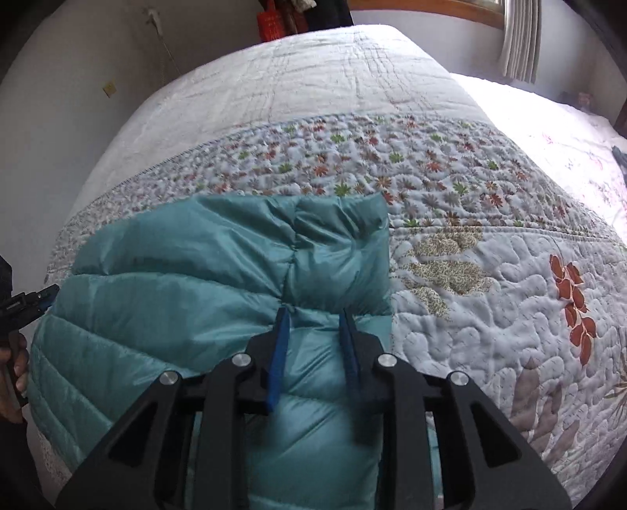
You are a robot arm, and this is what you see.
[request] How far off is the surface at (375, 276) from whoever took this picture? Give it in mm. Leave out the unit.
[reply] 140
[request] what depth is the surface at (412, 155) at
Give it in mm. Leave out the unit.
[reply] 198
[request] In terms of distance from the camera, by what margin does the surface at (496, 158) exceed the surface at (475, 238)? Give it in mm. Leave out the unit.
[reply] 27
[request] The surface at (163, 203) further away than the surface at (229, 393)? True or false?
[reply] True
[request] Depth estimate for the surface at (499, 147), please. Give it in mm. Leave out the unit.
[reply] 182
